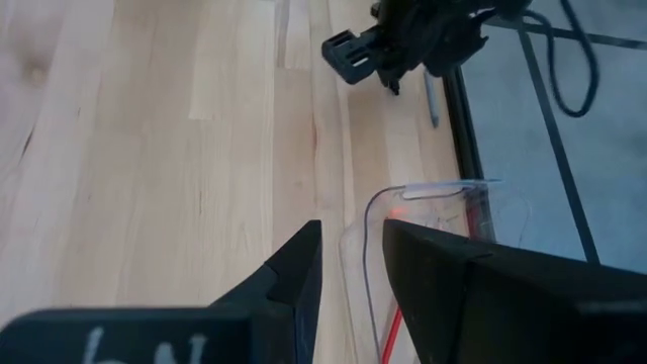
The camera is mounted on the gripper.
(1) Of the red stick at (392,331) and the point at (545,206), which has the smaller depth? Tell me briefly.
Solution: The red stick at (392,331) is closer to the camera.
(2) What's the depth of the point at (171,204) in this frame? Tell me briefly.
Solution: Maybe 33.5 cm.
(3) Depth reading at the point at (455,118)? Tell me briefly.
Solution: Its depth is about 44.8 cm.
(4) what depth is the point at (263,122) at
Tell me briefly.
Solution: The depth is 38.7 cm.
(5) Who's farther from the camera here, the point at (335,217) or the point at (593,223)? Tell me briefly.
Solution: The point at (593,223).
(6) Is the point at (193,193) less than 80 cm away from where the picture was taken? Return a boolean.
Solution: true
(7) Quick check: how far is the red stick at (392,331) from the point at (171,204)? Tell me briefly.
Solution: Around 26.3 cm, point to point.
